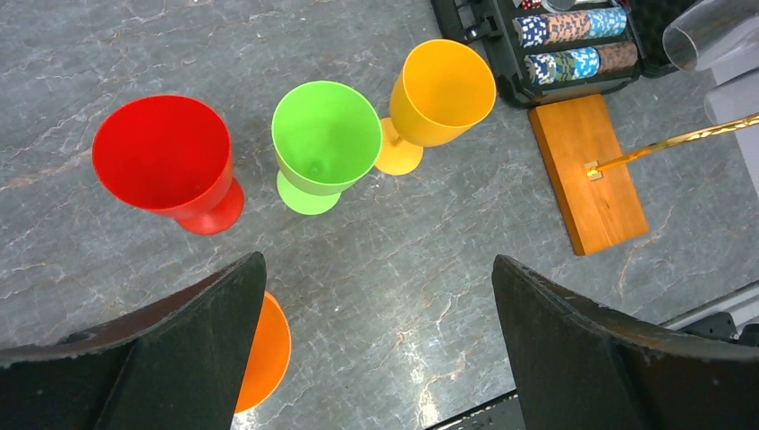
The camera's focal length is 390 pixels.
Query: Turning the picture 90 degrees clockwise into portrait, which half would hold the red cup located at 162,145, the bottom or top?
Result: Top
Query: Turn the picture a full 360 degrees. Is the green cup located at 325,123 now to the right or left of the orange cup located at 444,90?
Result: Left
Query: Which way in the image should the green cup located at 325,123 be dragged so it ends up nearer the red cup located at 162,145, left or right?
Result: Left
